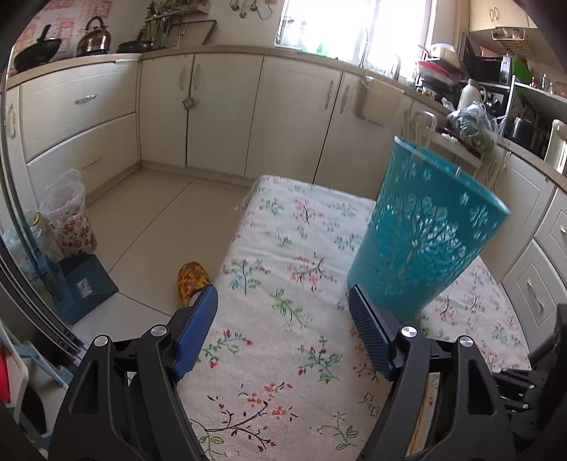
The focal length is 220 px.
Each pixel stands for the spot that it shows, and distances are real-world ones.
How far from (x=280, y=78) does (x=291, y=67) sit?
7.4 cm

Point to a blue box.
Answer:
(85,287)

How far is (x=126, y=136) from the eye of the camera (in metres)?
0.943

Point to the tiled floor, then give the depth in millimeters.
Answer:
(141,220), 850 millimeters

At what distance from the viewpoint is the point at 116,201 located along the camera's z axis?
0.910 meters

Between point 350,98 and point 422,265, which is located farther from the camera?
point 350,98

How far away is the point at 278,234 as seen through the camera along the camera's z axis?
271 mm

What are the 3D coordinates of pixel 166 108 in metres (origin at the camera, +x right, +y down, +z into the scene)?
(-0.634, -0.673, 0.944)

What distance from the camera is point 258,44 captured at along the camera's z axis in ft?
3.616

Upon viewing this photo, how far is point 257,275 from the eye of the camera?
21.4 centimetres

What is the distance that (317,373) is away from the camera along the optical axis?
5.71 inches

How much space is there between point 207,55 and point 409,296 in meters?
1.195

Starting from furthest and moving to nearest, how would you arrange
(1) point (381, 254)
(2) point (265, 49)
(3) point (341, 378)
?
(2) point (265, 49) > (1) point (381, 254) > (3) point (341, 378)

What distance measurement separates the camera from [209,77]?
0.839 m

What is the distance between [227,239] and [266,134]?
54.7cm

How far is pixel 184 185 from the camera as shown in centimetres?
113.4

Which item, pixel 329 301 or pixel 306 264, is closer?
pixel 329 301

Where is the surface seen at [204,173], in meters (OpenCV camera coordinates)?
(-0.448, -0.333, 1.179)

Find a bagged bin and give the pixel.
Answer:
[71,216]

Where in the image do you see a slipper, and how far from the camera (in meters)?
[191, 280], 0.622 meters

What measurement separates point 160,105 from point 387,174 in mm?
1264
